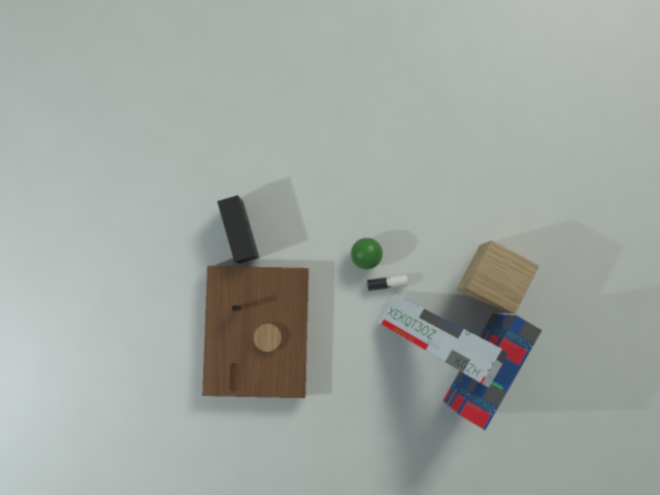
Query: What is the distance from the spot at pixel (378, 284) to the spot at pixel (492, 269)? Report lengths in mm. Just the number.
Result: 139
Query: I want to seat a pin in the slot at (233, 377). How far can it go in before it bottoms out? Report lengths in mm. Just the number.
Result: 5
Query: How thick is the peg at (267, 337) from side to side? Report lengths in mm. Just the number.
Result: 33
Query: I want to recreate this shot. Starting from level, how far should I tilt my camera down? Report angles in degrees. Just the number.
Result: 85
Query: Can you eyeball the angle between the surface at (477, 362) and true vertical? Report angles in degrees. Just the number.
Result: 44
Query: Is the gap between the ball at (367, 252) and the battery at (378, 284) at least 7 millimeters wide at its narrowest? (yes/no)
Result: Yes
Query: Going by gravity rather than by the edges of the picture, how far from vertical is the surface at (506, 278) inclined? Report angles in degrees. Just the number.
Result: 90
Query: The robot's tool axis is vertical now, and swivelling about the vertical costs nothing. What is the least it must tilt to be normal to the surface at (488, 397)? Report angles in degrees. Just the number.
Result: 0
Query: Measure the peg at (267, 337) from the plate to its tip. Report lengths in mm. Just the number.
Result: 8
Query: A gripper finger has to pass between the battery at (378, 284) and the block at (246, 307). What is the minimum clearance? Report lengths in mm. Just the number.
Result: 73
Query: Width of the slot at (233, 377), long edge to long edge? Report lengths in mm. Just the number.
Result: 10
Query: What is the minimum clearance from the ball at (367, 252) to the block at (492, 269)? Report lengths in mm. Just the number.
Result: 102
